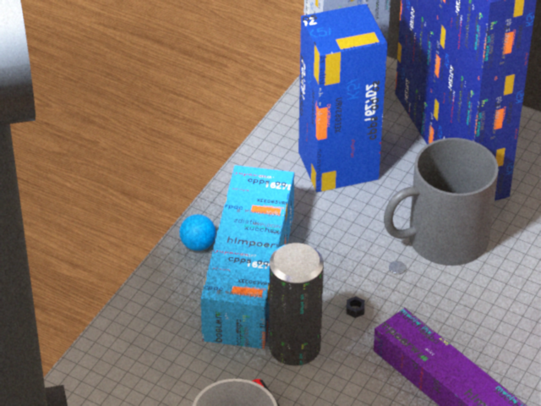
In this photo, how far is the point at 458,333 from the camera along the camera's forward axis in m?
1.901

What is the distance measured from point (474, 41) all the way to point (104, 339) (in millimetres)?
491

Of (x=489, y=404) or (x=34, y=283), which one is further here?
(x=34, y=283)

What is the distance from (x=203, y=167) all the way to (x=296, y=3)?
1.567 ft

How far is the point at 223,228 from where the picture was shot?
1.912 m

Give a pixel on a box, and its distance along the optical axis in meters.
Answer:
[246,256], 1.884 meters

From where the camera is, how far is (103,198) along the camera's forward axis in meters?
3.100

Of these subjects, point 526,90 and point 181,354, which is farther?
point 526,90

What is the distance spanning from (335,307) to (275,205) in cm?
12.5

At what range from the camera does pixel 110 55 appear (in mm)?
3363

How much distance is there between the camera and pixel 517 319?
1915 millimetres

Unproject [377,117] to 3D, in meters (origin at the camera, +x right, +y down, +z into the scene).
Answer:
(0.116, -0.093, 1.991)

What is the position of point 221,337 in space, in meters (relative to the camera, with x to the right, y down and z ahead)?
(-0.050, 0.139, 1.882)

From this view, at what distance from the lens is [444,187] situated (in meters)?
2.003

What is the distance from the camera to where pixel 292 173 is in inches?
77.60

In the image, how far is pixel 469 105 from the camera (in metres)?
1.945

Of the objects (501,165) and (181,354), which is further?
(501,165)

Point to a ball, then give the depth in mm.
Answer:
(197, 232), 1955 mm

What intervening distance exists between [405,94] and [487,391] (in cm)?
45.7
